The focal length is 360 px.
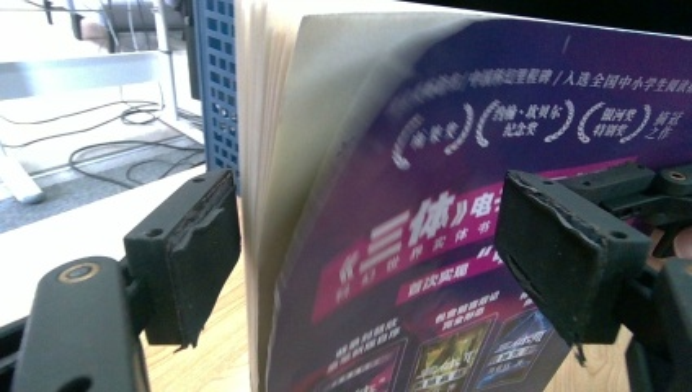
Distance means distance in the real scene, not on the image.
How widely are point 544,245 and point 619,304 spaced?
0.018 metres

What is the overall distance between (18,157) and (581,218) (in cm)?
202.6

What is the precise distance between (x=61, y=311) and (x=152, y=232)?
1.9cm

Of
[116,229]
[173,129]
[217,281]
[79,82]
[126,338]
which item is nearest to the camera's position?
[126,338]

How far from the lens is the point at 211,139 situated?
445mm

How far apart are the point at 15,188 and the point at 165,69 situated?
2.884 feet

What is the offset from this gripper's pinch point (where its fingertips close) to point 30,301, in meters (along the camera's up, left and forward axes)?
(-0.090, 0.261, 0.178)

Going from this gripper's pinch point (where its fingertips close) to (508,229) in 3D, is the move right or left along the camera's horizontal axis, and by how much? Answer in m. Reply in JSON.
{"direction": "right", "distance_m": 0.040}

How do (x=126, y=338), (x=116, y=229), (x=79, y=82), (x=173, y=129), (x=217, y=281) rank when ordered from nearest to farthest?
(x=126, y=338) → (x=217, y=281) → (x=116, y=229) → (x=79, y=82) → (x=173, y=129)

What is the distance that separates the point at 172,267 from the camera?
6.9 cm

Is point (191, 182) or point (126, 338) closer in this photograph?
point (126, 338)

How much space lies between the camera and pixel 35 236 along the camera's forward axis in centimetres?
34.3

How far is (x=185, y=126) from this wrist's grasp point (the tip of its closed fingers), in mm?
2077

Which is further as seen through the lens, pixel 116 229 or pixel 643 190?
pixel 116 229

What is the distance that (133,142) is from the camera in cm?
173.2

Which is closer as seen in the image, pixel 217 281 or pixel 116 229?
pixel 217 281

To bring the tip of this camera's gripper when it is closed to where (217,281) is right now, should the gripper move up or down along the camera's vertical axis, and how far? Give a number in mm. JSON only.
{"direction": "down", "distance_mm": 26}

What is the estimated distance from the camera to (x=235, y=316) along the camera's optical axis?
30.3 cm

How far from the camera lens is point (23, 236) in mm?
341

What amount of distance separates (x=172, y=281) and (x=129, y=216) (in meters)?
0.376

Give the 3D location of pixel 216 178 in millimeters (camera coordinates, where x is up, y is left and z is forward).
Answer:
(5, 34, 93)

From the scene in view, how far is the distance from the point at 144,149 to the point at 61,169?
0.334 meters

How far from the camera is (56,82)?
4.838 feet

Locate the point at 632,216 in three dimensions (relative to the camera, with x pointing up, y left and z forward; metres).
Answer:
(-0.008, -0.113, 0.138)

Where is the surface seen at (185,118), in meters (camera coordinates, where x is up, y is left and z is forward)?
(0.443, 0.917, 2.012)

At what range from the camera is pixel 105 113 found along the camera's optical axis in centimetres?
193.0

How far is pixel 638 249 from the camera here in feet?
0.217
